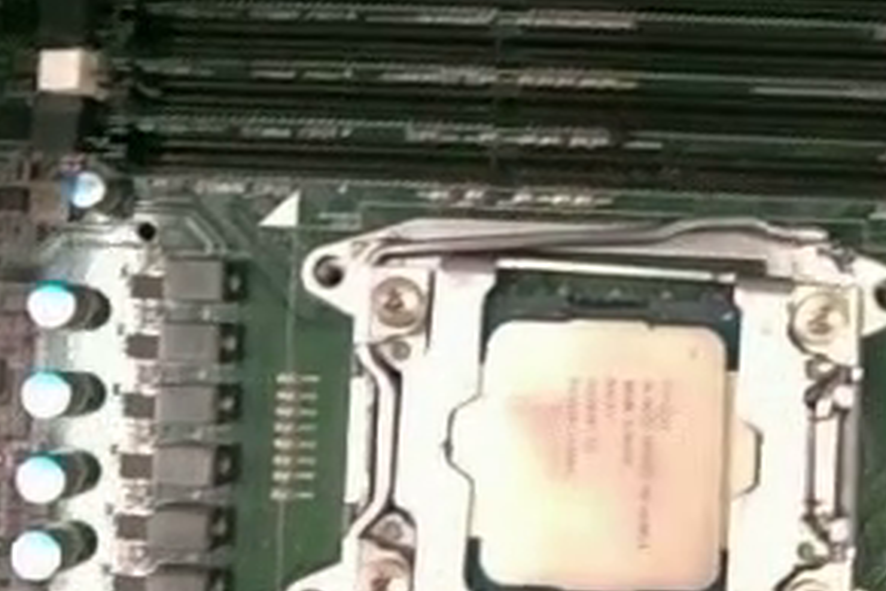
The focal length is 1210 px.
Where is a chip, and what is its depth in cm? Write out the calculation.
Position in the image: (595, 443)
Edge pixels: (455, 456), (726, 456)
Apparent size = 726 - 455 = 271 px
True size ~ 4.4 cm
Depth = focal length * true size / apparent size = 1210 * 4.4 / 271 = 19.6 cm
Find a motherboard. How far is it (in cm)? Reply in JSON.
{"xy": [372, 345], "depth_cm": 20.2}
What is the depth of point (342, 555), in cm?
20.4
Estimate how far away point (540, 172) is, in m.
0.20
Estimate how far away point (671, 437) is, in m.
0.20
